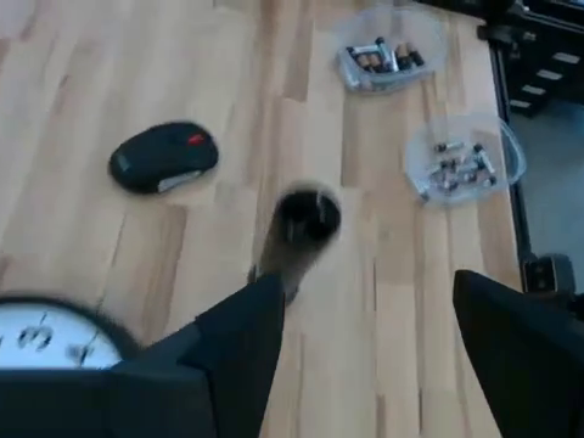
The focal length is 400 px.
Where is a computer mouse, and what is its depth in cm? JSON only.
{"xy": [166, 157], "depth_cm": 39.6}
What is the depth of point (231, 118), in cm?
46.7
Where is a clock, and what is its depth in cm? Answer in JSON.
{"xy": [9, 332], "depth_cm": 31.7}
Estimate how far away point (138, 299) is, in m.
0.37
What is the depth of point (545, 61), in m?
0.74
